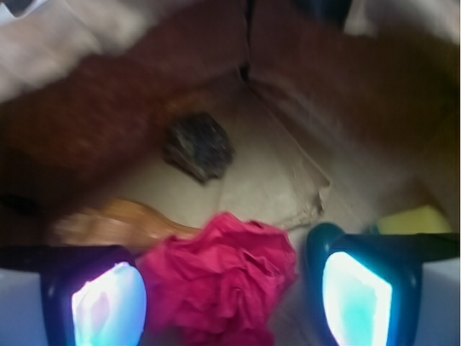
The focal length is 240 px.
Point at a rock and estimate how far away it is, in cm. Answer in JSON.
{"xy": [199, 145], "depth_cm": 12.2}
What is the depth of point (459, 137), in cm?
8.1
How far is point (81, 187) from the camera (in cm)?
13.2
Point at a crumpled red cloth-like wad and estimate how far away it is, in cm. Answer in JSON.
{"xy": [223, 277], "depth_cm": 8.2}
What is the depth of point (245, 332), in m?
0.074
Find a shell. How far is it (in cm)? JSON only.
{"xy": [118, 221], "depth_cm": 10.6}
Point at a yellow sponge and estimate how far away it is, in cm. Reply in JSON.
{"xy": [415, 218], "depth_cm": 10.6}
